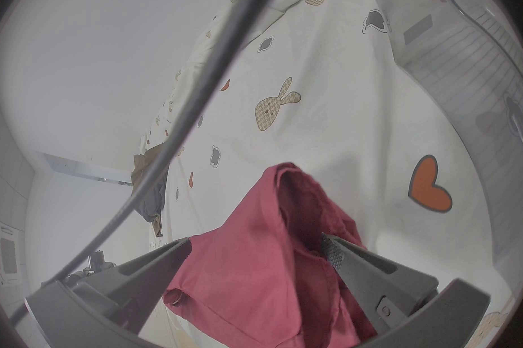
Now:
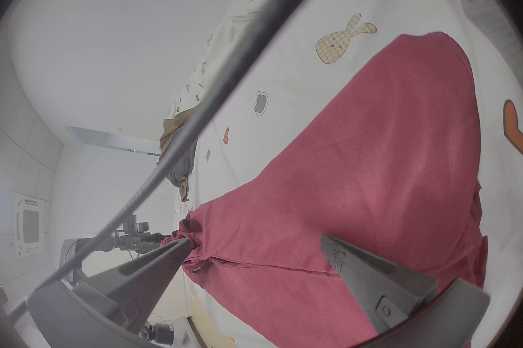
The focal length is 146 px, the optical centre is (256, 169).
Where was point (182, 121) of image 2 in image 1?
[151, 159]
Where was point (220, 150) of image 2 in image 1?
[186, 192]
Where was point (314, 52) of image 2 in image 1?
[253, 117]
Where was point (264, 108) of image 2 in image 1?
[218, 162]
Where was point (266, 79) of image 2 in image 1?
[219, 133]
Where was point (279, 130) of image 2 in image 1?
[228, 185]
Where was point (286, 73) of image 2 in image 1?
[233, 132]
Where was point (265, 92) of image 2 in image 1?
[218, 148]
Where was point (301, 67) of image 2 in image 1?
[244, 130]
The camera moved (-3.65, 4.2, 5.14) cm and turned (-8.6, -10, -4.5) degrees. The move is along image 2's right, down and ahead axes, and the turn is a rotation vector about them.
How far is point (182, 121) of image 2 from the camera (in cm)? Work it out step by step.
Match in image 1: (151, 159)
Lens distortion: too large to triangulate
Depth ≈ 62.2 cm
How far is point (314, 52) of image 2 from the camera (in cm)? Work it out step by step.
Match in image 1: (253, 117)
Lens distortion: too large to triangulate
Depth ≈ 15.6 cm
